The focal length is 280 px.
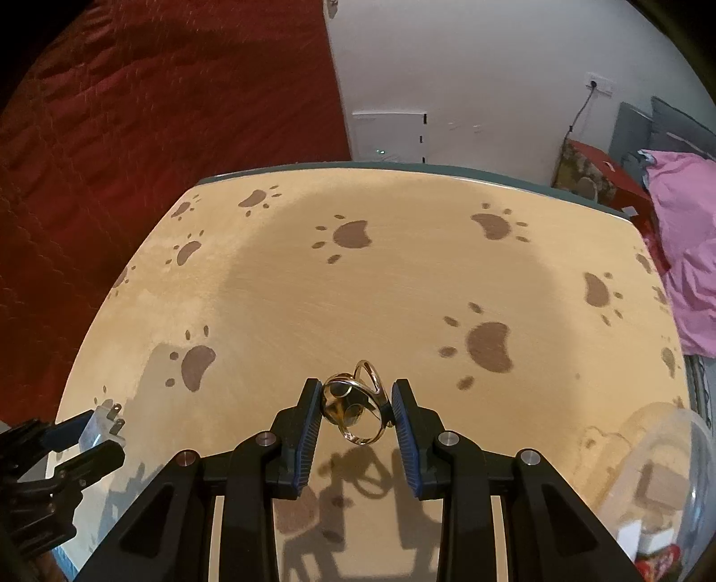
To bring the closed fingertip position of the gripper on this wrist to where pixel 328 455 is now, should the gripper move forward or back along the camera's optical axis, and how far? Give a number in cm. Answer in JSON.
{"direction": "forward", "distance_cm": 3.6}

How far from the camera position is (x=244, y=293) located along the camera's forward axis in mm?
248

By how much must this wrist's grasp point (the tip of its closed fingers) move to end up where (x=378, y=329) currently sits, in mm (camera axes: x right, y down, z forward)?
(13, -27, 80)

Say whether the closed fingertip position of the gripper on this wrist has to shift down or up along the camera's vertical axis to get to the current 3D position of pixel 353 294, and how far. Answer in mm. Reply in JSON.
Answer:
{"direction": "up", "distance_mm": 54}

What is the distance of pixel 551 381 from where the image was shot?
166 millimetres

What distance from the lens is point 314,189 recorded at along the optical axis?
0.324m

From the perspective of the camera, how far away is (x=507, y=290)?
0.212 meters

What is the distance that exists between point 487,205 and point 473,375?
200mm

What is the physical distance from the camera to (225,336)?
225 millimetres

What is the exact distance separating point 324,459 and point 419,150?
62.66 inches

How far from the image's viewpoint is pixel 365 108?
1.188 meters

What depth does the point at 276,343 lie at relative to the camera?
0.215 metres

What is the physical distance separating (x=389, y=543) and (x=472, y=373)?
0.425 feet

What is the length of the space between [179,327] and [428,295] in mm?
242

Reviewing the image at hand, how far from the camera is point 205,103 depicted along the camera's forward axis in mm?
401

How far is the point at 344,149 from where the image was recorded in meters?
1.332

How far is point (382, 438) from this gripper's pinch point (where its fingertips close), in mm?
59

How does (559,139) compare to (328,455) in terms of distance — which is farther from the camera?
(559,139)

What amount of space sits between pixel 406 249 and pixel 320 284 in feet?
0.281

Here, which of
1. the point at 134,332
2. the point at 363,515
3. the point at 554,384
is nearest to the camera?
the point at 363,515

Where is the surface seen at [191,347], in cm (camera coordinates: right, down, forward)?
(-15.8, 2.9, 22.4)

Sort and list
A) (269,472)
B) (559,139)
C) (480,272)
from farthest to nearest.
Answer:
1. (559,139)
2. (480,272)
3. (269,472)

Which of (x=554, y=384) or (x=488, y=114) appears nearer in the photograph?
(x=554, y=384)

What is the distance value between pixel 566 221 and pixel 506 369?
0.717ft

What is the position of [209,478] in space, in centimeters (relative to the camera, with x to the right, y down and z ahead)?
(-4.5, 4.8, 6.3)

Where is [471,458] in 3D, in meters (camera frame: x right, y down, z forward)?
(0.032, 0.041, 0.067)

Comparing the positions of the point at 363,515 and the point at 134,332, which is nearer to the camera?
the point at 363,515
